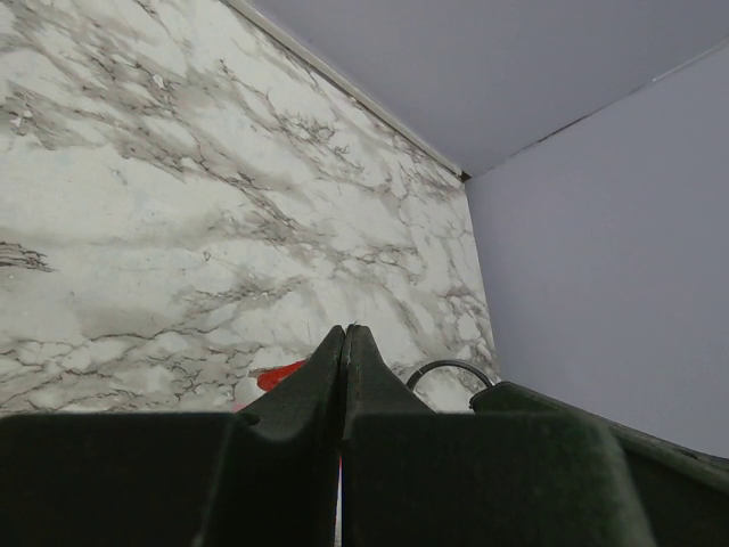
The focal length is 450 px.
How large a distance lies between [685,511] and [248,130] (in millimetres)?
415

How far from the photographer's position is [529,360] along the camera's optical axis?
66.3cm

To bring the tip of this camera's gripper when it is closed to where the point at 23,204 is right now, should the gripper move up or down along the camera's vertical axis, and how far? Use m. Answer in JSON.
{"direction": "up", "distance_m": 0.062}

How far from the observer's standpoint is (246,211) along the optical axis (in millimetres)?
386

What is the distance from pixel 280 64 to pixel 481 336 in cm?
43.5

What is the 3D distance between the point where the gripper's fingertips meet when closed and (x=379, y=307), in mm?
334

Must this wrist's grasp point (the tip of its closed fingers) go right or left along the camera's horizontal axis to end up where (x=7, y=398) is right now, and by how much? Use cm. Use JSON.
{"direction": "left", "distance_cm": 17.7}

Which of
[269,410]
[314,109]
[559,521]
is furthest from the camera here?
[314,109]

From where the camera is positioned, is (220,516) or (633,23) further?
(633,23)

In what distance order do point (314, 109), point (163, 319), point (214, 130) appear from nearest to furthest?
1. point (163, 319)
2. point (214, 130)
3. point (314, 109)

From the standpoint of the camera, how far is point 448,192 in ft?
2.34

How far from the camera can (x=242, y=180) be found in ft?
1.29

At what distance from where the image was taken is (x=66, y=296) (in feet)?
0.85

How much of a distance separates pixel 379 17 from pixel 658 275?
0.48m

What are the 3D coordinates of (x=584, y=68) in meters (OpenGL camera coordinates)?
(0.303, 0.295, -0.619)

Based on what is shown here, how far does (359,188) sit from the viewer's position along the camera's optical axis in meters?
0.53

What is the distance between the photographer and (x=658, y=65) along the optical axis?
620 millimetres

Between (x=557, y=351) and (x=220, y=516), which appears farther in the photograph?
(x=557, y=351)

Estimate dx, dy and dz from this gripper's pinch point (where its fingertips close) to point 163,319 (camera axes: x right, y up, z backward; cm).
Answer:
(-13.1, -0.9, -15.0)

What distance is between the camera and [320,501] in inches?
2.52

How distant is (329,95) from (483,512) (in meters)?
0.57

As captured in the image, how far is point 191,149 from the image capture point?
0.36 metres

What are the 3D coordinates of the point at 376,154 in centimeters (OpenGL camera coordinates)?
(1.0, 16.3, -58.3)

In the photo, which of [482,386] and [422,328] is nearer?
[422,328]

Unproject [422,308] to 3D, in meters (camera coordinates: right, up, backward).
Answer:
(0.065, -0.035, -0.543)

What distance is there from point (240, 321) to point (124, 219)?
0.11 m

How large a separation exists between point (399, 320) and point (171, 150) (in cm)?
28.3
